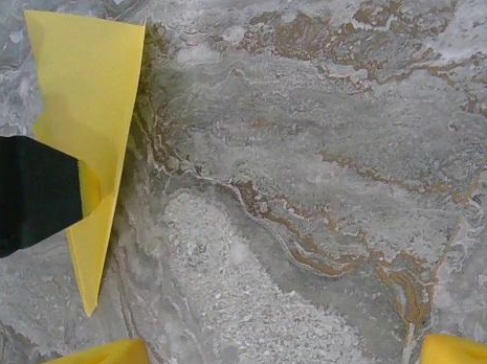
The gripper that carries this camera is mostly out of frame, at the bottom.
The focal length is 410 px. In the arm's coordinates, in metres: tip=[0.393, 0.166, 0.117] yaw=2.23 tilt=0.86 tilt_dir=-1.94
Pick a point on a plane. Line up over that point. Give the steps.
Plane: pixel (91, 108)
Where the gripper would land: (403, 333)
Gap right in the picture ≈ -0.196 m
Gap up in the picture ≈ 0.152 m
Picture right, in the arm's axes = (cos(yaw), sin(yaw)) = (cos(2.23), sin(2.23)) = (-0.612, 0.790)
Picture up, in the arm's axes = (-sin(yaw), cos(yaw)) = (-0.790, -0.612)
Move = gap right × picture right + gap up × picture up = -0.196 × (-0.612, 0.790) + 0.152 × (-0.790, -0.612) = (0.000, -0.248) m
Target = tip + move = (0.393, 0.166) + (0.000, -0.248) = (0.393, -0.082) m
Distance to move = √(0.000² + (-0.248)²) = 0.248 m
Lined up before moving (within 0.02 m)? 0.248 ≥ 0.02, so no
